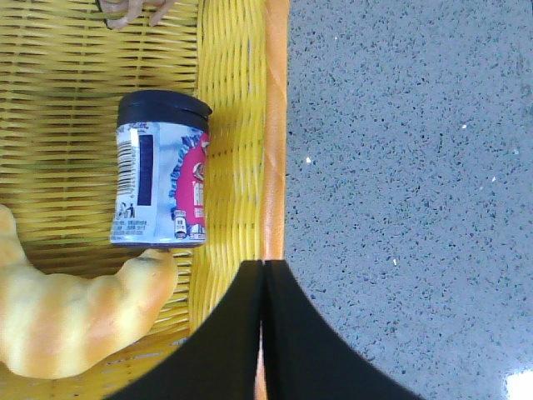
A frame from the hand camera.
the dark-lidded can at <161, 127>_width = 4.3 centimetres.
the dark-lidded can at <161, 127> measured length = 7.9 centimetres.
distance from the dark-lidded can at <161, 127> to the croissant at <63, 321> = 10.3 centimetres.
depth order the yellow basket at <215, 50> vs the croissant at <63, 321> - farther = The yellow basket.
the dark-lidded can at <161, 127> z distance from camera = 20.6 centimetres.
